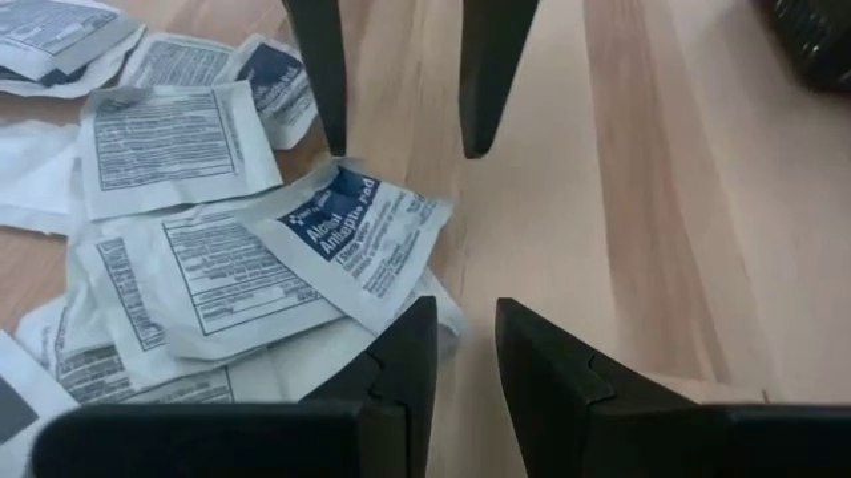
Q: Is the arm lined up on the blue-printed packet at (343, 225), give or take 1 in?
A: no
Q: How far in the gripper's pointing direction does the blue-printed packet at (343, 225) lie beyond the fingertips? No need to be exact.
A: 1 in along the approach axis.
